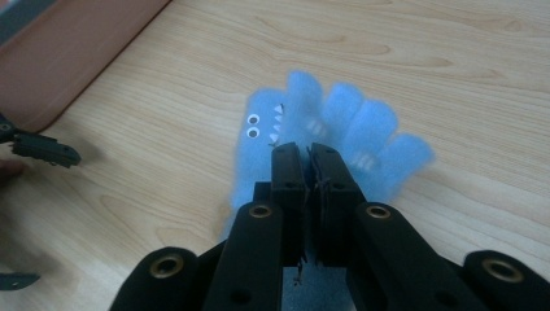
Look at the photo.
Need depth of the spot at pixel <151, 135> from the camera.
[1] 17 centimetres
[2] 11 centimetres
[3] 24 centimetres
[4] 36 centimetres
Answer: 3
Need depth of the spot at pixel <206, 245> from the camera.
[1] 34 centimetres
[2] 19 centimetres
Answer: 2
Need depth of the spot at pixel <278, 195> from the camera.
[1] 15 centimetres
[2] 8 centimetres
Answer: 2
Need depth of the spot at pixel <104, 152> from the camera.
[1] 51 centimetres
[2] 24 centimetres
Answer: 2
